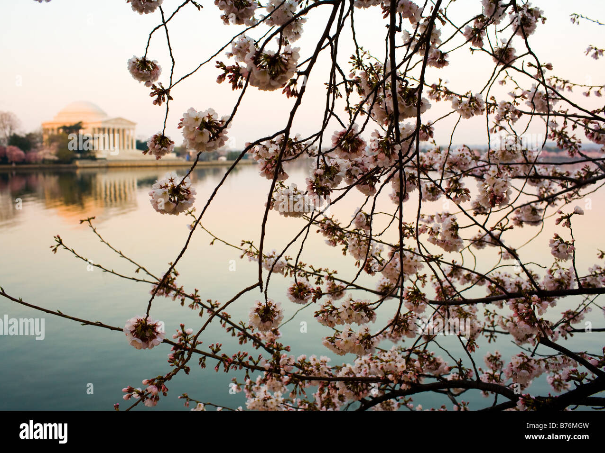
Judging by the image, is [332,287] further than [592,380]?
Yes

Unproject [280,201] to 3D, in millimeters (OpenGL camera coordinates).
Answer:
(-90, 102, -1951)

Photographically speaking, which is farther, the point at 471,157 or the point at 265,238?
the point at 265,238

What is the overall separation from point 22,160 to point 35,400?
4671cm

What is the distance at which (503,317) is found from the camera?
393 centimetres

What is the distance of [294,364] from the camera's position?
3.20 metres

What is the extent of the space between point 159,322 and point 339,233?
173cm

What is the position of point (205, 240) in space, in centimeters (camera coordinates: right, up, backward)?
(-251, -37, -1253)

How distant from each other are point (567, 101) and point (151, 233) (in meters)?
12.5

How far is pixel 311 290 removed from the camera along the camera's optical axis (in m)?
2.72

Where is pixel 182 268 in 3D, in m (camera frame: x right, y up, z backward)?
(-2.45, -0.87, -9.93)

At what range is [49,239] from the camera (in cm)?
1375

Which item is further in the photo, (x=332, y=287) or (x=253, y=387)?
(x=253, y=387)

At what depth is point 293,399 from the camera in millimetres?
4434

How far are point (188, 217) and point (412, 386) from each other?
88.8 inches

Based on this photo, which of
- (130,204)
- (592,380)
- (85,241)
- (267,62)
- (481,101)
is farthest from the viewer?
(130,204)

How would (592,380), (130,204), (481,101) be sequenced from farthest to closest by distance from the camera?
1. (130,204)
2. (481,101)
3. (592,380)

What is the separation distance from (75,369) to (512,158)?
5.73 meters

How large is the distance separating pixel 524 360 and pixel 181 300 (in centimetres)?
255

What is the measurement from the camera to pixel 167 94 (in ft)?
5.71

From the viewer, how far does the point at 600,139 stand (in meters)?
4.06

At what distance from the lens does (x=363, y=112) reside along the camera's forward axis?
1.93 metres

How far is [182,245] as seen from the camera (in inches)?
442
